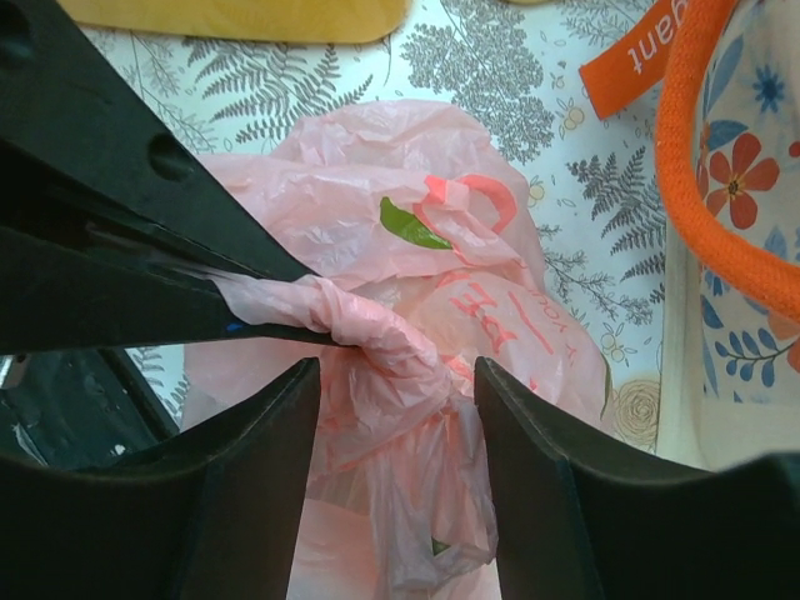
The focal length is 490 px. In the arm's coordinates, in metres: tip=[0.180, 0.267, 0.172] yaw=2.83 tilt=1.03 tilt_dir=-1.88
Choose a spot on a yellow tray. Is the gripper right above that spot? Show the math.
Yellow tray: at (338, 21)
Where the gripper would land: (395, 368)
Offset right in the image ≈ -0.039 m
Offset up in the image ≈ 0.216 m
Image right, in the arm's axes = (cos(yaw), sin(yaw)) = (cos(2.83), sin(2.83)) = (-0.952, 0.307)
Image up, in the arm's axes = (-sin(yaw), cos(yaw)) = (-0.307, -0.952)
Move = offset right × image right + offset up × image up = -0.039 × (-0.952, 0.307) + 0.216 × (-0.307, -0.952) = (-0.029, -0.218) m
Goal = tip + move = (0.180, 0.267) + (-0.029, -0.218) = (0.151, 0.049) m
Length of the move = √((-0.029)² + (-0.218)²) = 0.220 m
Lined up (within 0.02 m)? 0.220 ≥ 0.02, so no
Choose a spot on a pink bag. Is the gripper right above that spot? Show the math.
Pink bag: at (393, 196)
Where the gripper would land: (395, 368)
Offset right in the image ≈ -0.001 m
Offset up in the image ≈ 0.063 m
Image right, in the arm's axes = (cos(yaw), sin(yaw)) = (cos(2.83), sin(2.83)) = (-0.952, 0.307)
Image up, in the arm's axes = (-sin(yaw), cos(yaw)) = (-0.307, -0.952)
Move = offset right × image right + offset up × image up = -0.001 × (-0.952, 0.307) + 0.063 × (-0.307, -0.952) = (-0.018, -0.060) m
Goal = tip + move = (0.180, 0.267) + (-0.018, -0.060) = (0.162, 0.207) m
Length of the move = √((-0.018)² + (-0.060)²) = 0.063 m
Lined up (within 0.02 m)? 0.063 ≥ 0.02, so no
